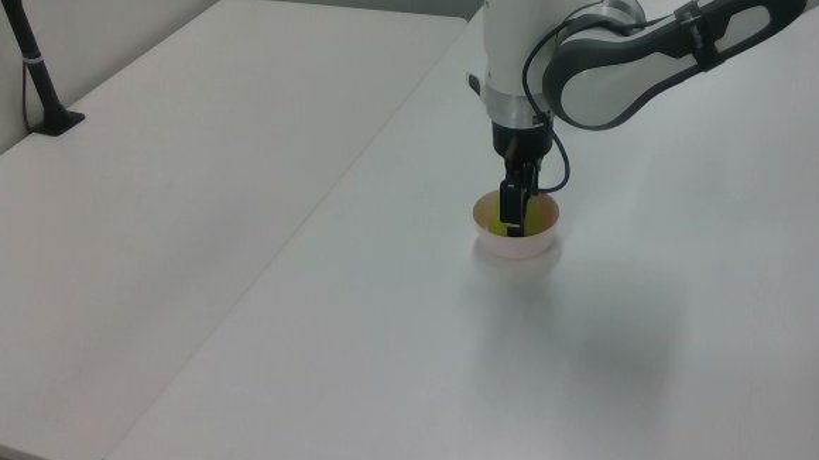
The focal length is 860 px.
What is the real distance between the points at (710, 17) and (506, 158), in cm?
31.9
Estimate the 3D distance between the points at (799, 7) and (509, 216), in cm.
41.3
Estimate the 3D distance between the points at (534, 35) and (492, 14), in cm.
5.0
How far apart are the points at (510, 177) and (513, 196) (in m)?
0.030
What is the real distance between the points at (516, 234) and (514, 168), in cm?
9.5
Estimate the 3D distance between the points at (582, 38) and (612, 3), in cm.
7.6
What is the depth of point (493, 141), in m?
1.044
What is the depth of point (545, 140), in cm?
102.3
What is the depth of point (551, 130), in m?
1.030
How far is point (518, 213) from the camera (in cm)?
104.2
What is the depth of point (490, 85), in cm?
98.0
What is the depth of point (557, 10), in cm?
90.8
